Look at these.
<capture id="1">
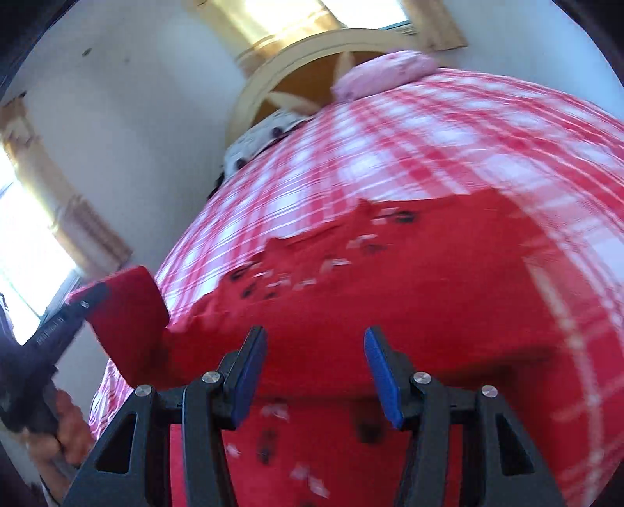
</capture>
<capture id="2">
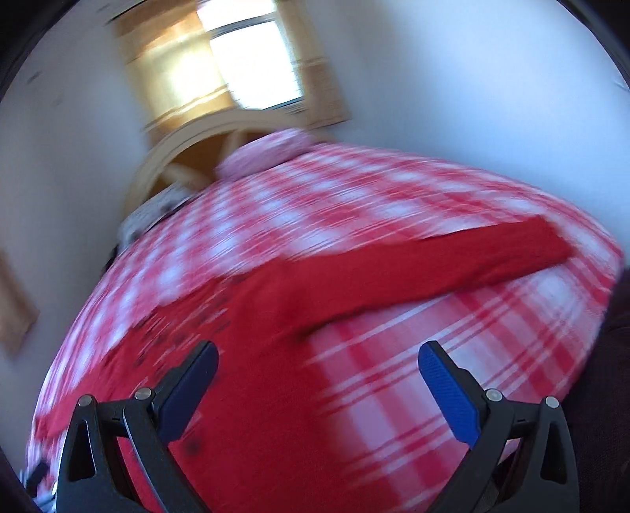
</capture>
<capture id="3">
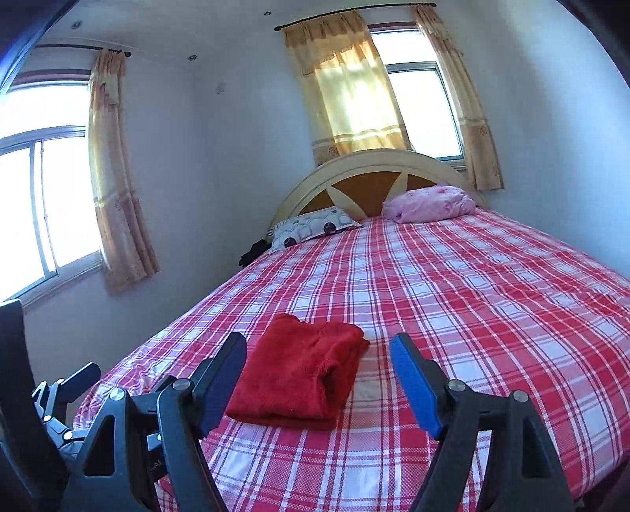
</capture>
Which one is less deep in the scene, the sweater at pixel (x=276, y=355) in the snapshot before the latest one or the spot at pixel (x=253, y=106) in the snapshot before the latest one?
The sweater at pixel (x=276, y=355) in the snapshot before the latest one.
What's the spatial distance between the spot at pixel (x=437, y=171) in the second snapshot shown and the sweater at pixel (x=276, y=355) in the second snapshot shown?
About 591 millimeters.
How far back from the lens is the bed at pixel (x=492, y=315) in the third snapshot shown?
About 392 millimeters.
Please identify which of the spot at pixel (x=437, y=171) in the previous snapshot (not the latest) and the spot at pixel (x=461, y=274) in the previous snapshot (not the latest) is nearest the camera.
The spot at pixel (x=461, y=274) in the previous snapshot (not the latest).
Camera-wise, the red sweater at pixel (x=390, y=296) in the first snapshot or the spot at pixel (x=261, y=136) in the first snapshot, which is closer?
The red sweater at pixel (x=390, y=296) in the first snapshot.
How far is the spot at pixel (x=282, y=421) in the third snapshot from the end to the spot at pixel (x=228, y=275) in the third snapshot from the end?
About 251 millimeters.
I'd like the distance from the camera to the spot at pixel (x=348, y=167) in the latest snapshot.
About 1765 millimeters.
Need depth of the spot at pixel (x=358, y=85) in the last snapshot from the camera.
About 1527 millimeters.
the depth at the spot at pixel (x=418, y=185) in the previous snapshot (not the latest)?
About 503 millimeters.
